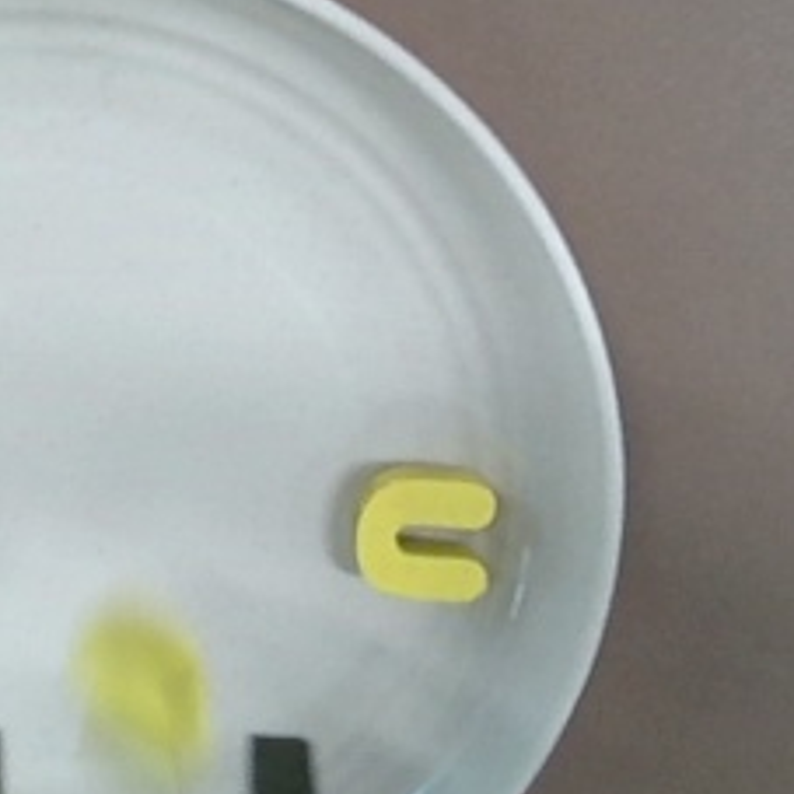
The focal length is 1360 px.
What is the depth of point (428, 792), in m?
0.250
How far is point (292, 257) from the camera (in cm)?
23.6
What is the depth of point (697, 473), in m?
0.255
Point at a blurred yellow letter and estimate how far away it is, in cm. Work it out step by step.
Position in the image: (138, 687)
Edge pixels: (86, 715), (203, 679)
Apparent size = sqrt((203 - 86)^2 + (715 - 679)^2) = 122 px
Physical size ≈ 2.3 cm
Depth = focal length * physical size / apparent size = 1360 * 2.3 / 122 = 25.6 cm
